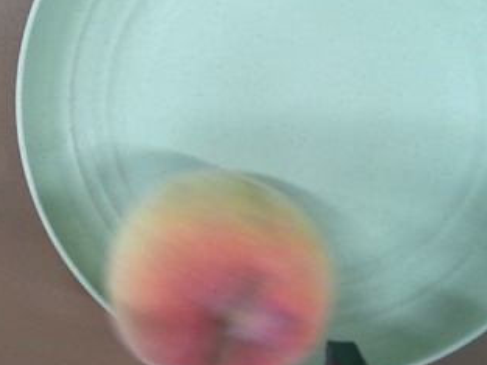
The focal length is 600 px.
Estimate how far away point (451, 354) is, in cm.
26.7
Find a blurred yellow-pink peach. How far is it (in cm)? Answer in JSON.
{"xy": [220, 277], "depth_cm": 21.8}
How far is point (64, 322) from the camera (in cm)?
28.4
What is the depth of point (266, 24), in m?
0.25
